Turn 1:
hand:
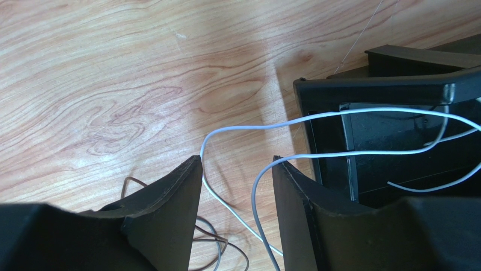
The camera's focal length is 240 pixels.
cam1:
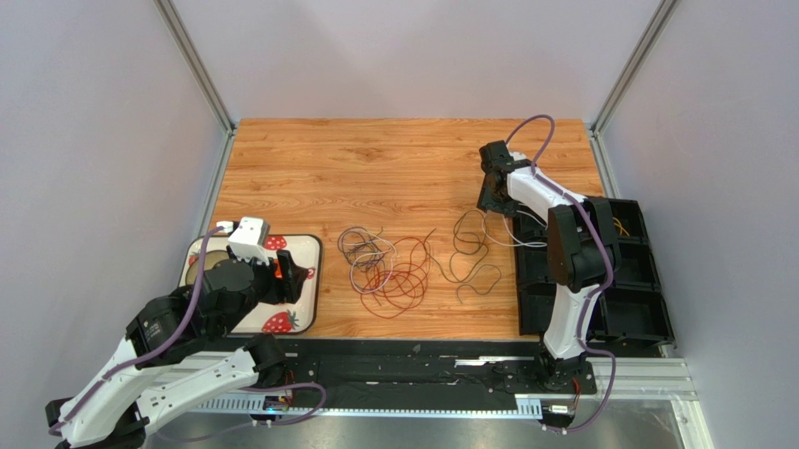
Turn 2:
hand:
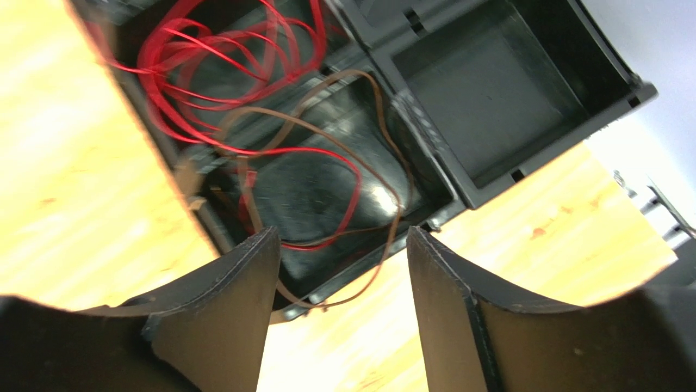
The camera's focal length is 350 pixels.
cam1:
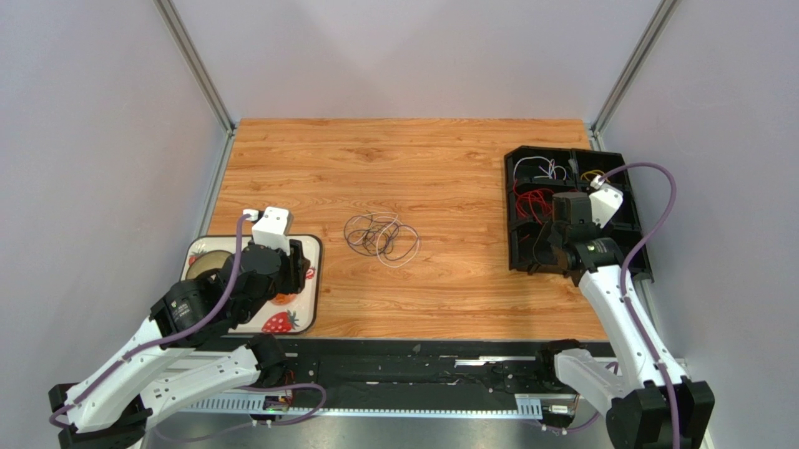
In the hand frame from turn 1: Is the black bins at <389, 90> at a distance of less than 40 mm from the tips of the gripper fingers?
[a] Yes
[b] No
[b]
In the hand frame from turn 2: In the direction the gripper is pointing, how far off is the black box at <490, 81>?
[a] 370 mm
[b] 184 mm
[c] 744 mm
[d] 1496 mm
[b]
